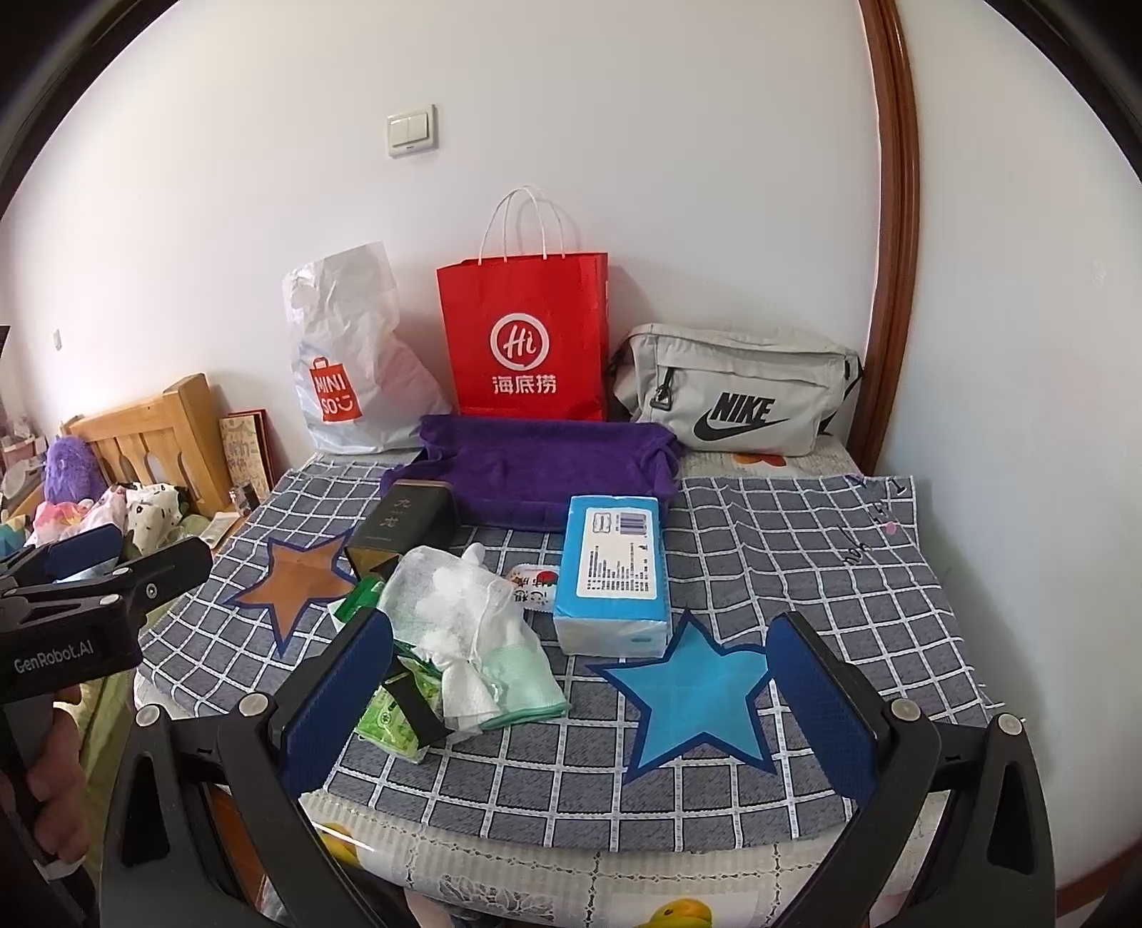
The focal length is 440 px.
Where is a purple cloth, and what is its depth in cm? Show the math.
Pixel: (513, 472)
Edge pixels: (394, 469), (675, 480)
Apparent size = sqrt((675 - 394)**2 + (480 - 469)**2) = 281 px
Physical size ~ 36.0 cm
Depth = focal length * physical size / apparent size = 440 * 36.0 / 281 = 56.4 cm
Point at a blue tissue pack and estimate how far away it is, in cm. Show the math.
Pixel: (612, 600)
Edge pixels: (559, 575), (666, 577)
Apparent size = sqrt((666 - 559)**2 + (577 - 575)**2) = 107 px
Physical size ~ 8.9 cm
Depth = focal length * physical size / apparent size = 440 * 8.9 / 107 = 36.6 cm
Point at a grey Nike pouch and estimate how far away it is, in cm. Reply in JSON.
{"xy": [727, 391], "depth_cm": 58.6}
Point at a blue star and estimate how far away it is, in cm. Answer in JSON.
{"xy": [691, 697], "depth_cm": 31.4}
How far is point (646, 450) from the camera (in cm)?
60.0
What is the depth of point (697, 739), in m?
0.28
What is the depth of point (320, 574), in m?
0.44
